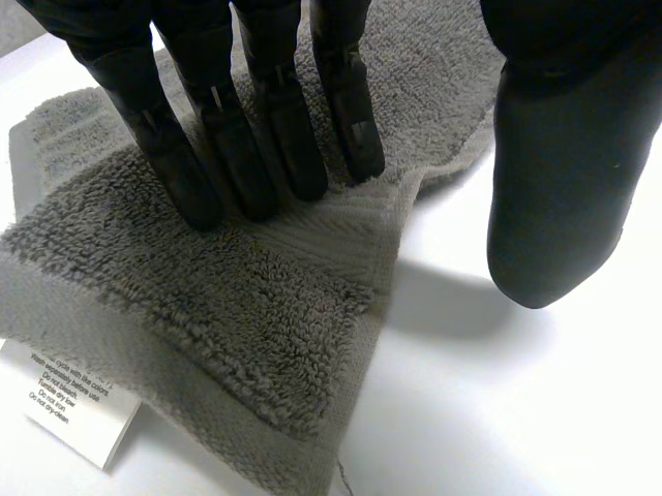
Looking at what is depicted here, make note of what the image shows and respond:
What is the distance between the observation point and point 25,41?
1.844 feet

